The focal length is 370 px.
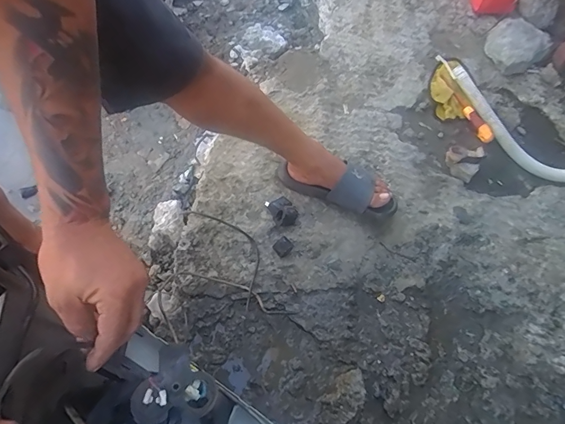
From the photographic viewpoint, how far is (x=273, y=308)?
0.71 meters

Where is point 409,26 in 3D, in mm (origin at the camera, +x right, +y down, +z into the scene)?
(383, -558, 1100)

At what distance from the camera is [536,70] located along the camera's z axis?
103.4cm

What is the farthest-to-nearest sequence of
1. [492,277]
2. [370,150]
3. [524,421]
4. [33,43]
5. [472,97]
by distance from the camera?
[472,97] > [370,150] > [492,277] > [524,421] > [33,43]

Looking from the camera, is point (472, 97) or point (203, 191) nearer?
point (203, 191)

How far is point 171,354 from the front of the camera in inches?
16.36

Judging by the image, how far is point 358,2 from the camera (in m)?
1.14

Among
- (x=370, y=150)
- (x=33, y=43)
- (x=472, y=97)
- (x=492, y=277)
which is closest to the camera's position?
(x=33, y=43)

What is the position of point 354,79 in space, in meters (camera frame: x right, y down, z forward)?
(0.195, -0.357, 0.990)

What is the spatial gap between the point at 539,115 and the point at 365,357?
84.2cm

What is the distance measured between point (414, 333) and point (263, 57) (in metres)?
0.85

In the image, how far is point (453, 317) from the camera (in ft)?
2.50

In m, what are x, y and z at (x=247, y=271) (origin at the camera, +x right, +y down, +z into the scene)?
(-0.070, 0.119, 0.738)

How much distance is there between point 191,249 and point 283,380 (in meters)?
0.31

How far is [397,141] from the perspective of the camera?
907 mm

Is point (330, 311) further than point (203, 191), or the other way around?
point (203, 191)

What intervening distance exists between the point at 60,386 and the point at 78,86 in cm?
34.2

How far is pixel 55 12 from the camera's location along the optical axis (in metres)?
0.29

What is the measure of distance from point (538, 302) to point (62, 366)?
2.882 ft

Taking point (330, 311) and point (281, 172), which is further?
point (281, 172)

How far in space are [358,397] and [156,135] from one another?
87.5 centimetres

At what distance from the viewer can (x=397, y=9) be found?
1.14 meters

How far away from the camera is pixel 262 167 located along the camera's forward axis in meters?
0.85
